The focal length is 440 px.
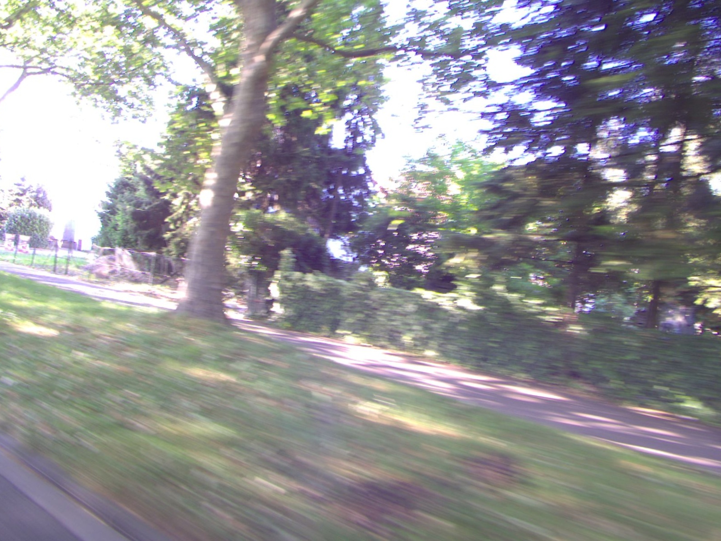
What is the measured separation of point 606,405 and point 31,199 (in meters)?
55.8

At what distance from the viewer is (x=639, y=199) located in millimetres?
8000

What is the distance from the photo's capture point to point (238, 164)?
781cm

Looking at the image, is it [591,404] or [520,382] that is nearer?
[591,404]

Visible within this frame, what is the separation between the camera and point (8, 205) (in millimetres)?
48682

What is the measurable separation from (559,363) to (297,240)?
317 inches

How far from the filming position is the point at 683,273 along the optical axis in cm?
637

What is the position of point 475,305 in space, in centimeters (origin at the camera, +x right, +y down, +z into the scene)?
(271, 80, 1049)

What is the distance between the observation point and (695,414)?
819cm

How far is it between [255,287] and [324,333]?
3.46m

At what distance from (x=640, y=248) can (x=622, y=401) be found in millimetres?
3192

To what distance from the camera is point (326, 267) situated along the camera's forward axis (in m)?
15.7

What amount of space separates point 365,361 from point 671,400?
599cm

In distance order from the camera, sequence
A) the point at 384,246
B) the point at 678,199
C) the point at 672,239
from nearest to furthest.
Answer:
the point at 672,239, the point at 678,199, the point at 384,246

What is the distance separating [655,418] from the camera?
25.7 ft

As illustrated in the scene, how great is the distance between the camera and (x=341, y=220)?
820 inches

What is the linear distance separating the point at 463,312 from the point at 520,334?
4.61 ft

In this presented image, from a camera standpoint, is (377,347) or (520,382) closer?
(520,382)

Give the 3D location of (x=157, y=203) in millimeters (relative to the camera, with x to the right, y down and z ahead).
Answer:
(-11615, -3705, 25525)

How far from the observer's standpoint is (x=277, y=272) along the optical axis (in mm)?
14105

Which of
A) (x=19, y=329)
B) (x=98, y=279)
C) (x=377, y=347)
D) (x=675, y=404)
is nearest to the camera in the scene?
(x=19, y=329)

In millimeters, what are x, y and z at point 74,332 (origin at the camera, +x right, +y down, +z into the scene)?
(-4086, 849, 6317)

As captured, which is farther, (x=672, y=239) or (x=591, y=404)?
(x=591, y=404)
